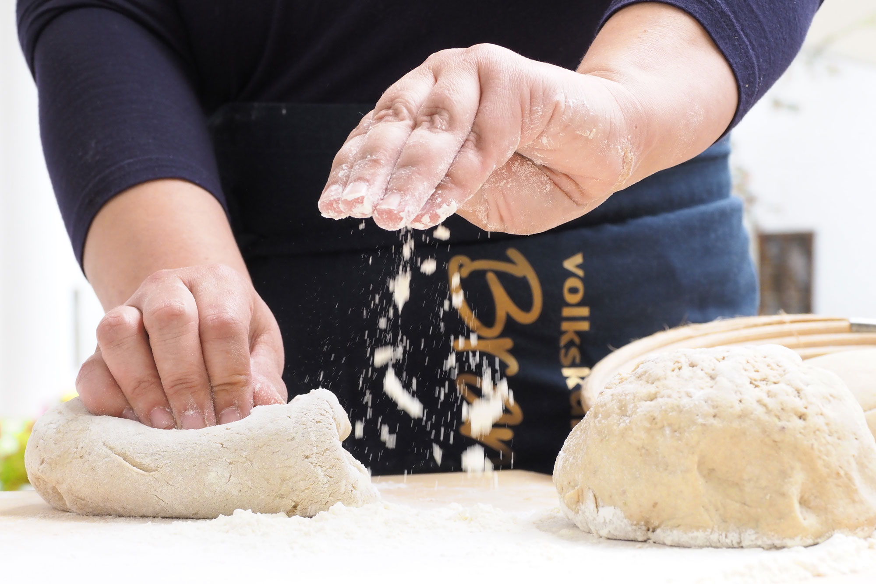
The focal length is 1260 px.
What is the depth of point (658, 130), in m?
0.721
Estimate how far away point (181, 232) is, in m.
0.835
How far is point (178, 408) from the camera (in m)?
0.757
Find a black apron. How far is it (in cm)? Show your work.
Location: (490, 278)
Edge pixels: (249, 269), (753, 313)
Size in pixels = sqrt((753 - 249)^2 + (313 - 269)^2) = 506 px
Real size ≈ 37.0 cm
Depth = focal length * real size / size in pixels = 1260 * 37.0 / 506 = 92.1 cm
